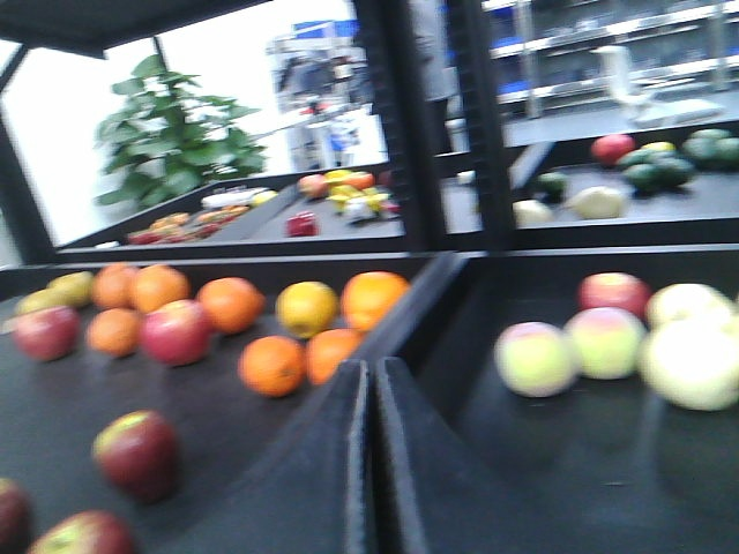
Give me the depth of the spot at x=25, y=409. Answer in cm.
81.8 cm
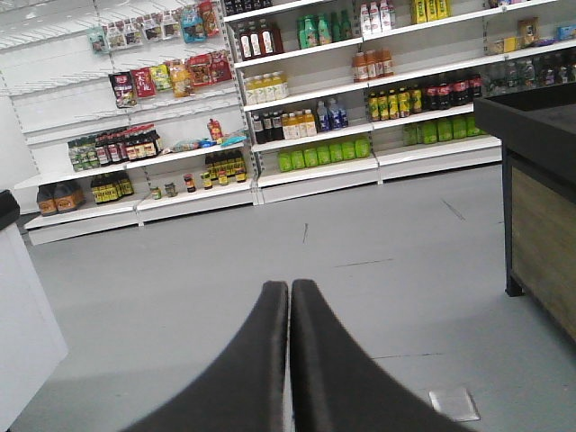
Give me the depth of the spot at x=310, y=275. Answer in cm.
211.3 cm
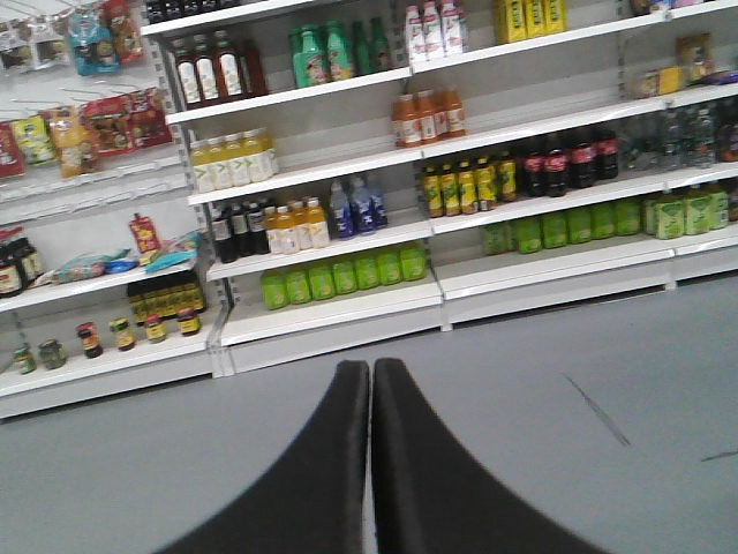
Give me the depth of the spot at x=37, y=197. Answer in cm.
237.0 cm
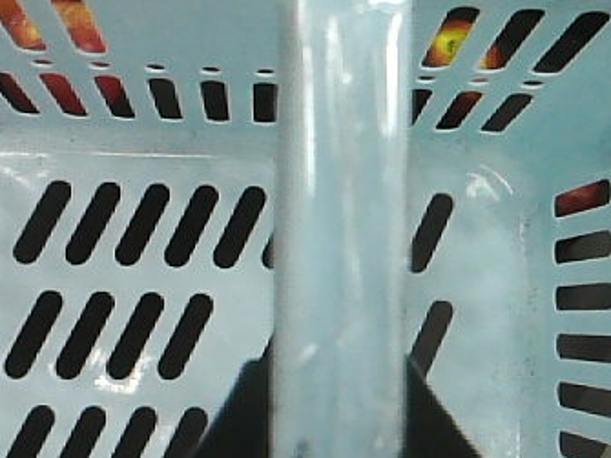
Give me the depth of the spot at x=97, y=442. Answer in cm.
32.2 cm
